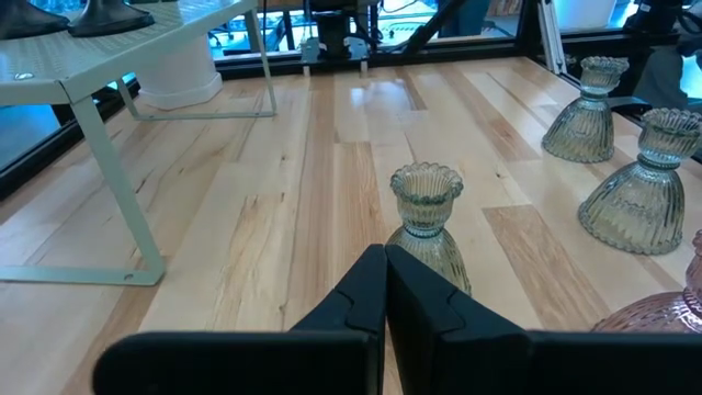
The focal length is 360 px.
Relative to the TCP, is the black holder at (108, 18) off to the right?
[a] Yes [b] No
[b] No
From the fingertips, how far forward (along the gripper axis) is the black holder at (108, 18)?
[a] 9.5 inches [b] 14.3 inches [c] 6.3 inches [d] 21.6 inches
[a] 9.5 inches
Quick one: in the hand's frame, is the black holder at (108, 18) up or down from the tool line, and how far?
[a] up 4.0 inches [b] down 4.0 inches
[a] up 4.0 inches
